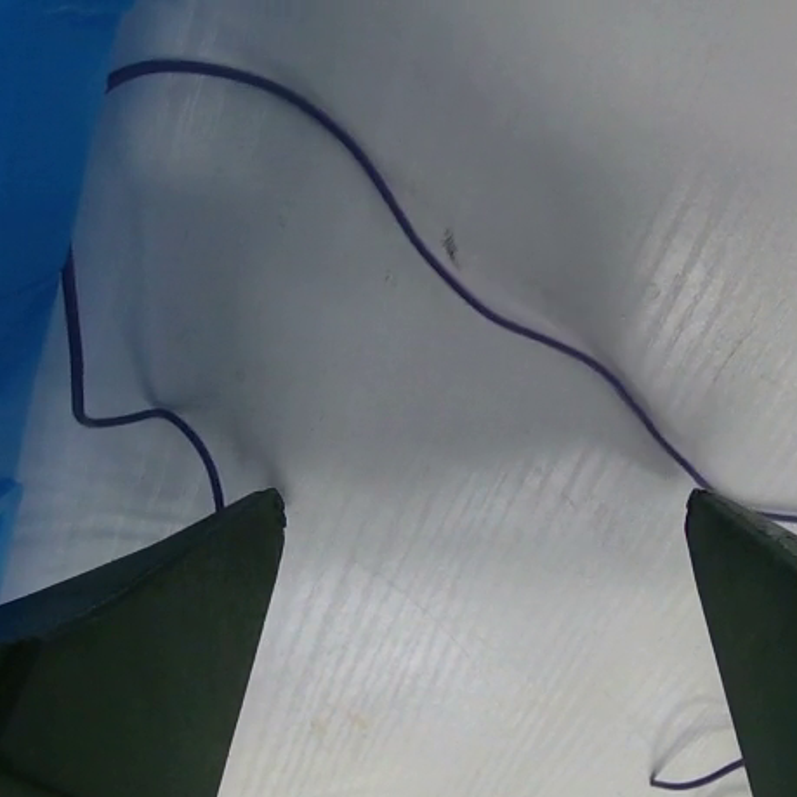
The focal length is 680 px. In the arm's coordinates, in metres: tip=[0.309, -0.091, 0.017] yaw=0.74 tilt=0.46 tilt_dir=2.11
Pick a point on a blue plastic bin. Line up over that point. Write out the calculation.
Blue plastic bin: pixel (18, 65)
Going straight down, the gripper lands at: (481, 496)
Offset right in the picture ≈ -0.058 m
Offset up in the picture ≈ 0.084 m
Picture right, in the arm's axes = (cos(yaw), sin(yaw)) = (cos(0.74), sin(0.74)) = (0.738, 0.674)
Picture up, in the arm's axes = (-sin(yaw), cos(yaw)) = (-0.674, 0.738)
Move = offset right × picture right + offset up × picture up = -0.058 × (0.738, 0.674) + 0.084 × (-0.674, 0.738) = (-0.099, 0.023) m
Target = tip + move = (0.309, -0.091) + (-0.099, 0.023) = (0.210, -0.068) m
Length of the move = √((-0.099)² + 0.023²) = 0.102 m
Already lined up (within 0.02 m)? 0.102 ≥ 0.02, so no
